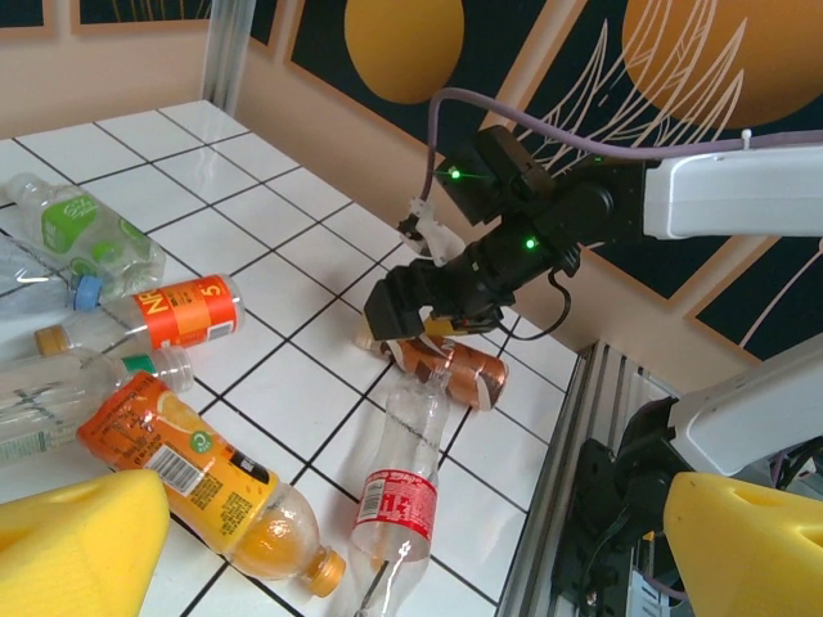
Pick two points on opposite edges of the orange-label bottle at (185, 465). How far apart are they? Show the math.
Actual size: about 11.9 cm
Endpoints: (107, 401), (252, 520)
Size in pixels = sqrt((252 - 107)^2 + (520 - 401)^2) = 188 px
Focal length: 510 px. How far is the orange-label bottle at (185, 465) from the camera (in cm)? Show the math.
Depth = focal length * actual size / size in pixels = 510 * 11.9 / 188 = 32.3 cm
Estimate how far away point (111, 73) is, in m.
0.651
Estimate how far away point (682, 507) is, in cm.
9.0
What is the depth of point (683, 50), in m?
0.564
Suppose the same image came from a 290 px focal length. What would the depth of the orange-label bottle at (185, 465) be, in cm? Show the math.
Depth = focal length * actual size / size in pixels = 290 * 11.9 / 188 = 18.4 cm
